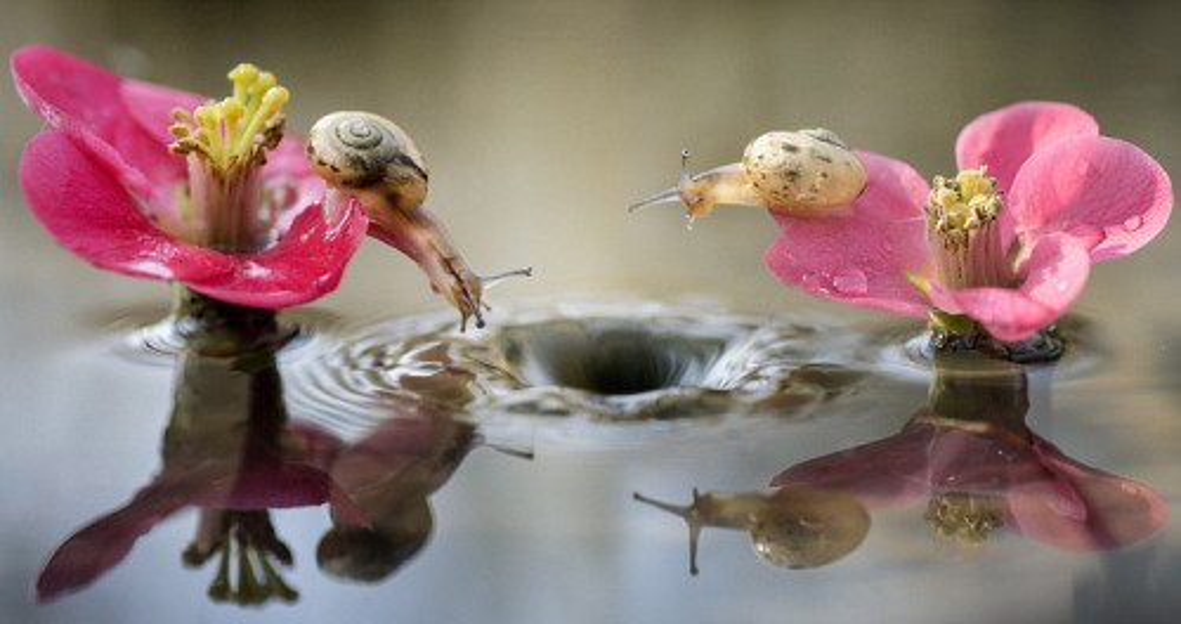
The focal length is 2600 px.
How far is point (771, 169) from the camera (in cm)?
24.3
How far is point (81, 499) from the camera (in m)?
0.22
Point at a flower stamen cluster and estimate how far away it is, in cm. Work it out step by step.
Location: (230, 161)
Edges: (216, 249), (246, 65)
Size in the image = √((246 − 216)² + (249 − 65)²) = 186 px
True size ≈ 1.8 cm
Distance from the camera = focal length × true size / size in the image = 2600 × 1.8 / 186 = 25.2 cm
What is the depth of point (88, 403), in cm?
23.9
